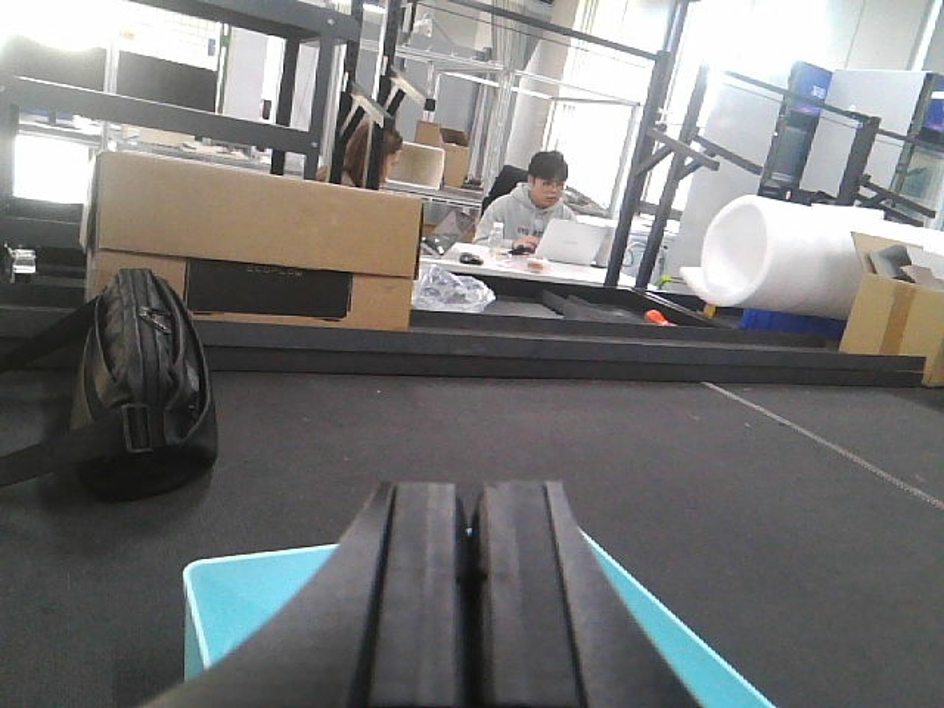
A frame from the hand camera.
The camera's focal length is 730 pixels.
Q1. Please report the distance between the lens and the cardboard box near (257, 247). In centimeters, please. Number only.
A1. 107.7

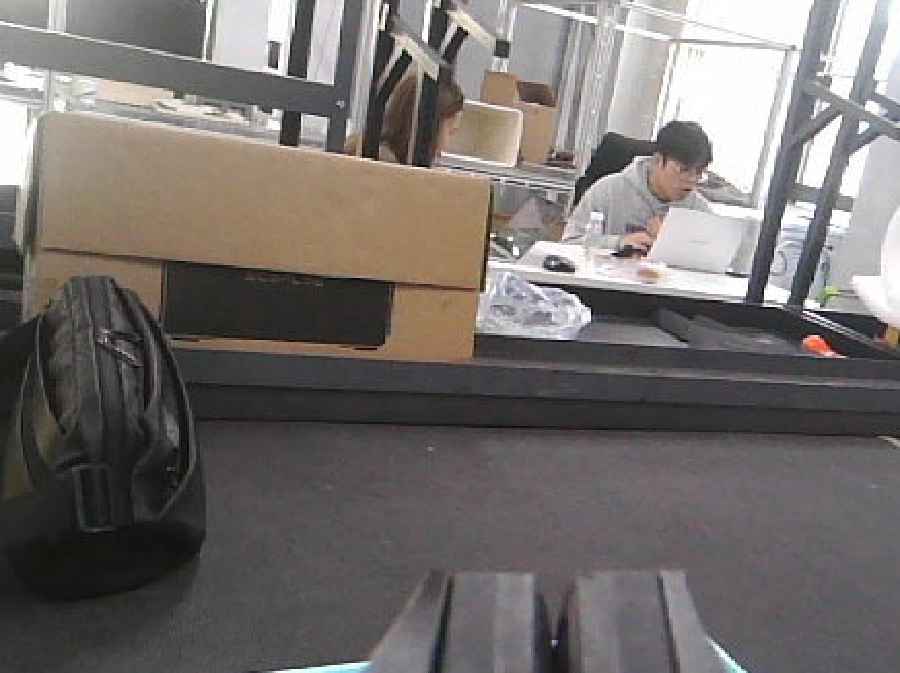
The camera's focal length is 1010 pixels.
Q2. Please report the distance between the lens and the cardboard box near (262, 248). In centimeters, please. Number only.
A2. 108.0

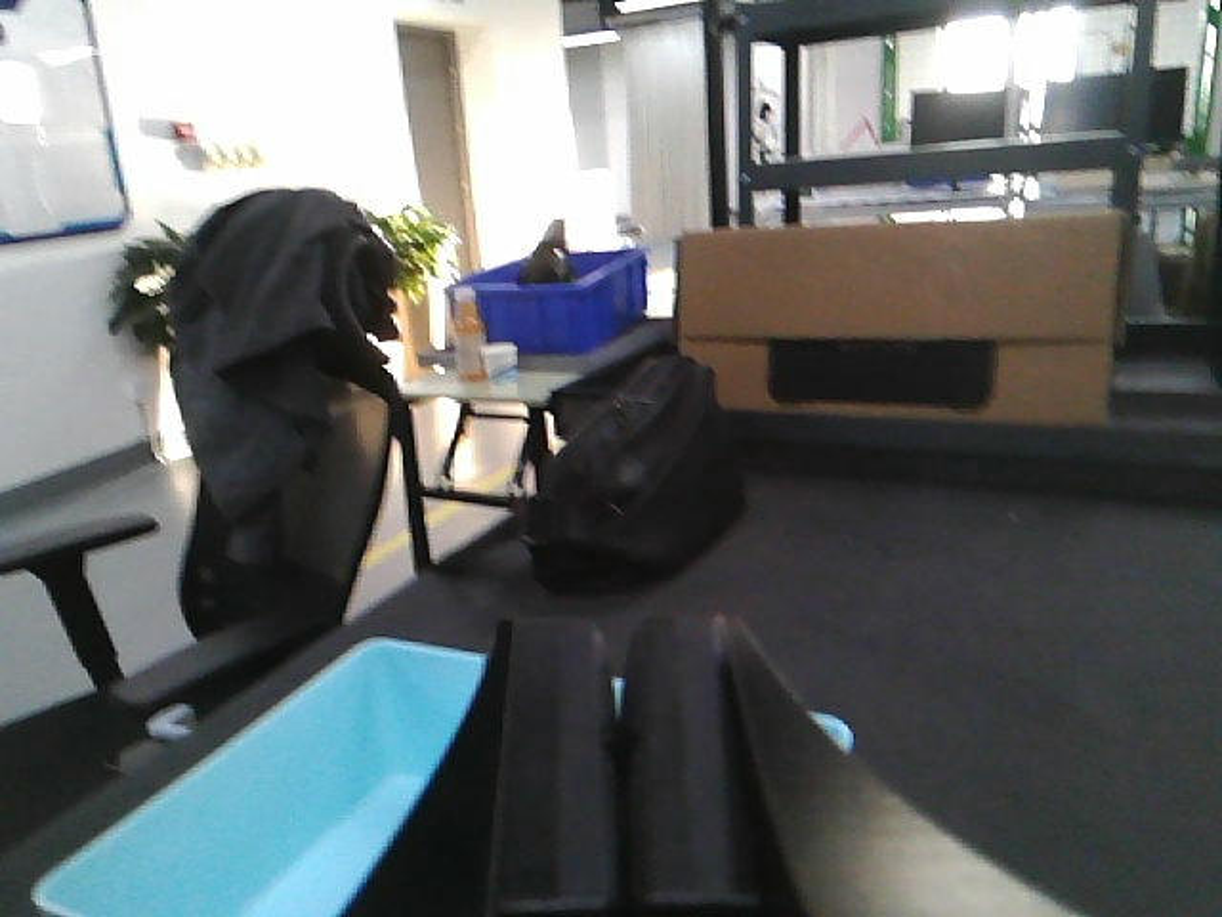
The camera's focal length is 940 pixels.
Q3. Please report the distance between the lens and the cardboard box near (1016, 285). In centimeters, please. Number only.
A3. 98.2

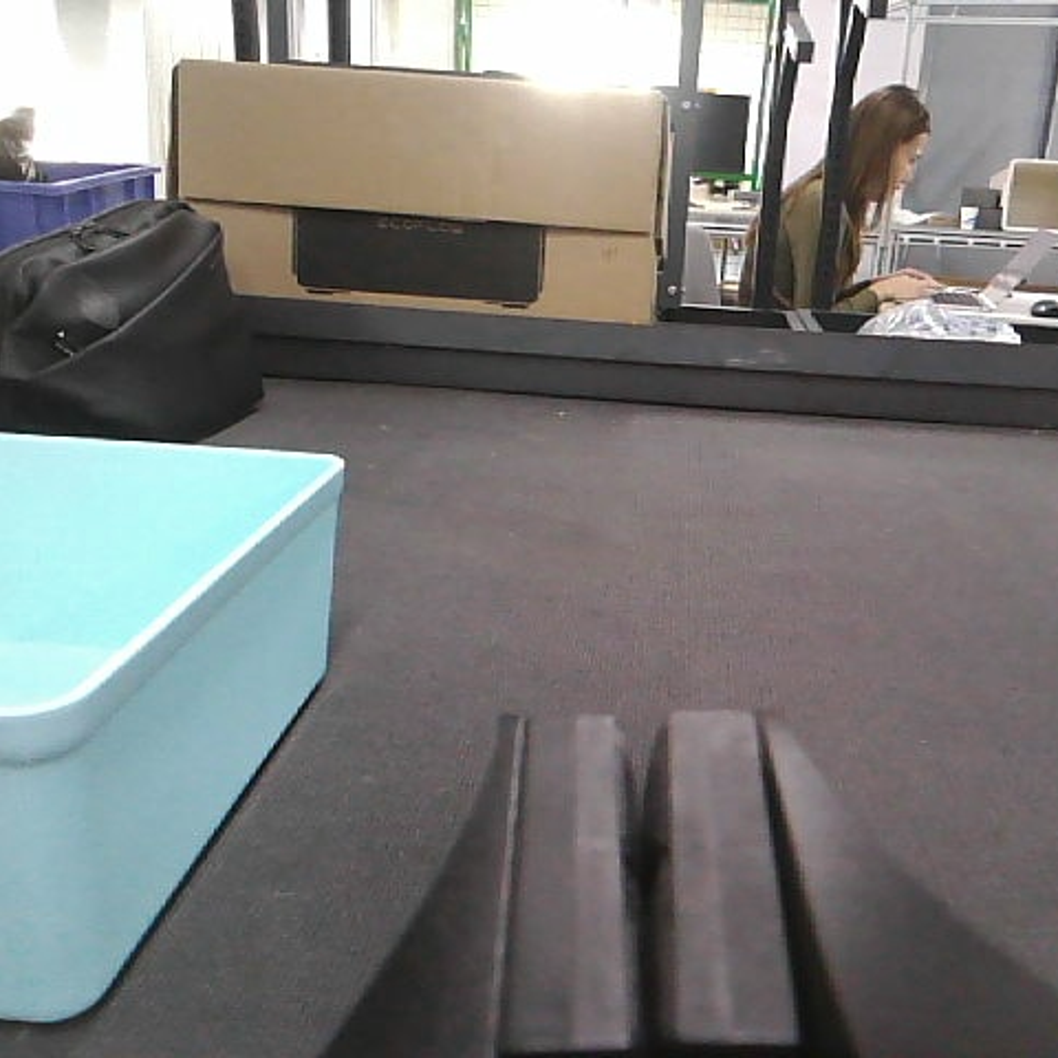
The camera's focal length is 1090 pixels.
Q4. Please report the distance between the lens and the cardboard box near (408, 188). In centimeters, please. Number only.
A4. 105.5

